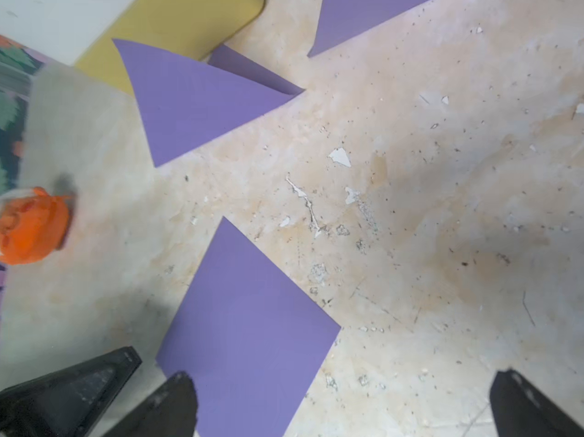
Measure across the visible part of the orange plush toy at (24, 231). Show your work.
Physical size ≈ 9.0 cm
Edge pixels: (10, 191), (34, 261)
Size in the image = √((34 − 10)² + (261 − 191)²) = 74 px
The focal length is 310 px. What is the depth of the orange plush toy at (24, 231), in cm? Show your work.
Distance from the camera = focal length × physical size ÷ size in the image = 310 × 9.0 ÷ 74 = 37.7 cm
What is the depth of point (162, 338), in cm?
29.0
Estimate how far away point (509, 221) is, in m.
0.16
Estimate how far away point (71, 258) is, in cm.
41.2
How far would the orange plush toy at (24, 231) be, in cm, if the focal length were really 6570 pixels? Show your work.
Distance from the camera = focal length × physical size ÷ size in the image = 6570 × 9.0 ÷ 74 = 799.1 cm
